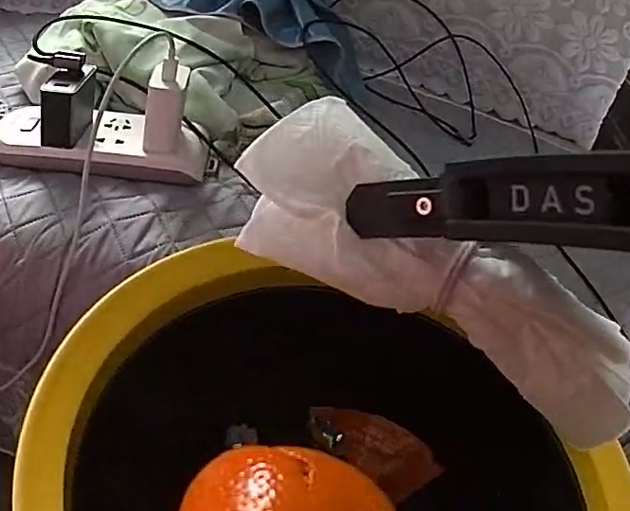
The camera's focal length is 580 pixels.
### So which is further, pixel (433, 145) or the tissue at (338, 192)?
Pixel (433, 145).

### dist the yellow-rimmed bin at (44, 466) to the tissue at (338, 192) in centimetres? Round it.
~14 centimeters.

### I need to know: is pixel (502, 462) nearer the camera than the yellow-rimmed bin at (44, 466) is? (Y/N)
N.

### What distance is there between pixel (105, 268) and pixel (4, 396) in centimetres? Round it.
~18 centimeters.

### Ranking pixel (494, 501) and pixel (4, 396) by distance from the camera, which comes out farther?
Pixel (4, 396).

